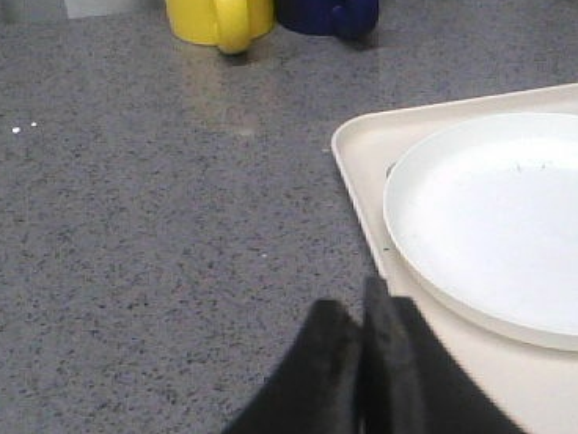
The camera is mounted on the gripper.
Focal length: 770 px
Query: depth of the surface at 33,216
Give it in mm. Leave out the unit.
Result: 451
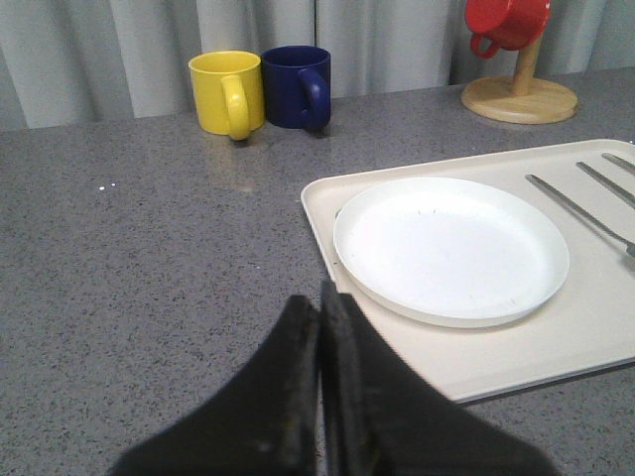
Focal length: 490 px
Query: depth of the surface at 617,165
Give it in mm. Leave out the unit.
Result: 519
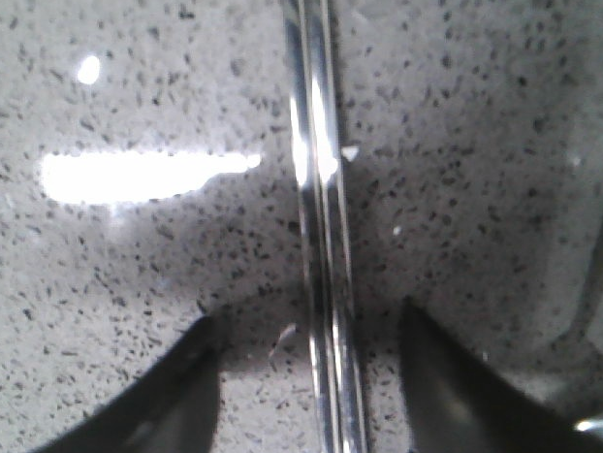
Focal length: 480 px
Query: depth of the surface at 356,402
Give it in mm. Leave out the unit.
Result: 131
